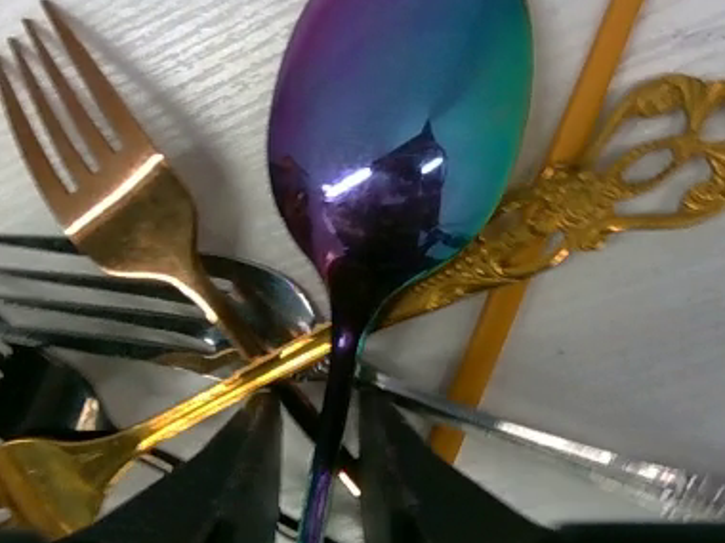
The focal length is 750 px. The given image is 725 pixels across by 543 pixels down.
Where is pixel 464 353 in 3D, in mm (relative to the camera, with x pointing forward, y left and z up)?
(147, -20, -16)

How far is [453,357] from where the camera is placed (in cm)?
14.7

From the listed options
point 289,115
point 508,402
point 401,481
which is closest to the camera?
point 401,481

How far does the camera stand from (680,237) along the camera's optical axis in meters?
0.138

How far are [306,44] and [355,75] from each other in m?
0.012

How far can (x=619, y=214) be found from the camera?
0.138 metres

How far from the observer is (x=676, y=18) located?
131 millimetres

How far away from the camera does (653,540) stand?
34 mm

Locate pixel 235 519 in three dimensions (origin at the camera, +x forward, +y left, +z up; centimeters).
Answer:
(8.2, 1.4, -2.8)

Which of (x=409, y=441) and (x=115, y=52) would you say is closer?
(x=409, y=441)

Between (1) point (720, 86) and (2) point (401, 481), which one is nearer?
(2) point (401, 481)

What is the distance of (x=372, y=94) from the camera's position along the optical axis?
123 millimetres

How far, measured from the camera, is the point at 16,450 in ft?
0.466

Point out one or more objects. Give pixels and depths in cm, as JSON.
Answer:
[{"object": "orange chopstick", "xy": [611, 42], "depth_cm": 13.1}, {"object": "iridescent purple spoon", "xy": [411, 80], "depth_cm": 12.2}, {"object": "copper fork", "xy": [96, 166], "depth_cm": 14.3}, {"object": "gold fork", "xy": [39, 471], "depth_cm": 14.2}]

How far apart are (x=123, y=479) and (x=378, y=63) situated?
0.349 ft

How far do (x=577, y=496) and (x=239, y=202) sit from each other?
8.9 cm

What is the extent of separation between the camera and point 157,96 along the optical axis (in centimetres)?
14.7

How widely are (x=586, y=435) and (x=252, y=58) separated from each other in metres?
0.097
